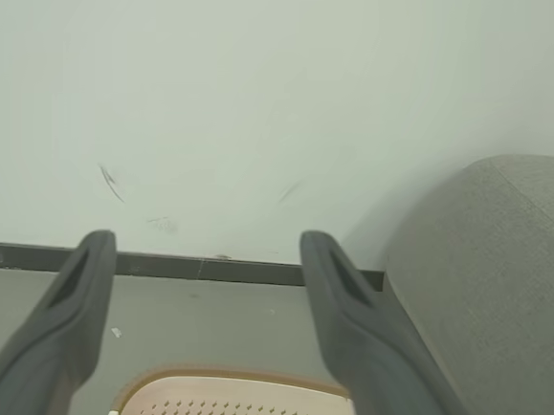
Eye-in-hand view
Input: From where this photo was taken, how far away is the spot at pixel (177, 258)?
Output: 71.4 cm.
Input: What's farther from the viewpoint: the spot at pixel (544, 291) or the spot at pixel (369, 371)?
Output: The spot at pixel (544, 291) is the farther one.
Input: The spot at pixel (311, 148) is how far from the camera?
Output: The spot at pixel (311, 148) sits about 64.2 cm away.
